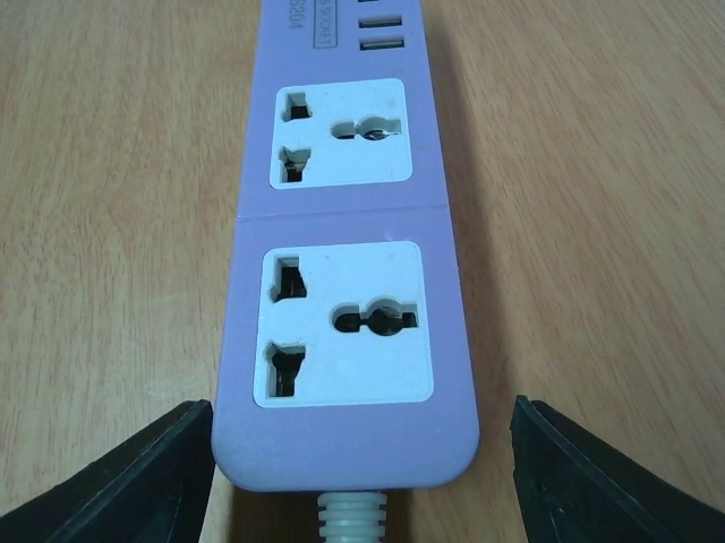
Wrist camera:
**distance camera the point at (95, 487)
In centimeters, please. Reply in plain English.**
From where the picture was taken, the point at (95, 487) is about 5.9 cm away.

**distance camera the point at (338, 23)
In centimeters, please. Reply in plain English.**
From where the picture was taken, the point at (338, 23) is about 13.1 cm away.

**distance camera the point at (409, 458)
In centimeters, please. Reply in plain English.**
From where the picture was taken, the point at (409, 458) is about 7.6 cm away.

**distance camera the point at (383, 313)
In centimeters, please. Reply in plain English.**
From where the picture was taken, the point at (383, 313) is about 9.2 cm away.

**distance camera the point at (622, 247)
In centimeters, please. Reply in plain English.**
From where the picture was taken, the point at (622, 247) is about 12.5 cm away.

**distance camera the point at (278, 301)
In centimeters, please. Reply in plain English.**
From where the picture was taken, the point at (278, 301) is about 9.2 cm away.

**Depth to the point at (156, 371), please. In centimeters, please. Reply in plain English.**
The point at (156, 371) appears at a camera distance of 11.8 cm.

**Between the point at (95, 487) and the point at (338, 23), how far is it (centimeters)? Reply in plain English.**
The distance from the point at (338, 23) to the point at (95, 487) is 12.8 cm.

